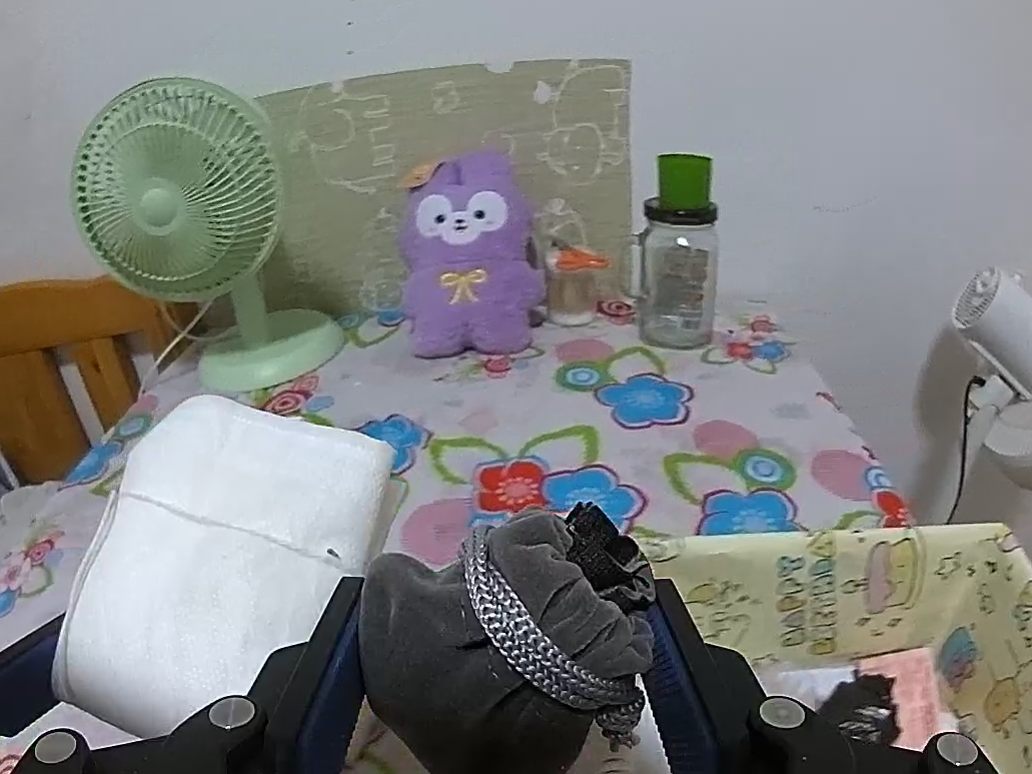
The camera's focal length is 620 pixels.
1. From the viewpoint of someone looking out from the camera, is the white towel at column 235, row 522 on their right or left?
Left.
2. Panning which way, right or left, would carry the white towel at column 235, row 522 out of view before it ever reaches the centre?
Right.
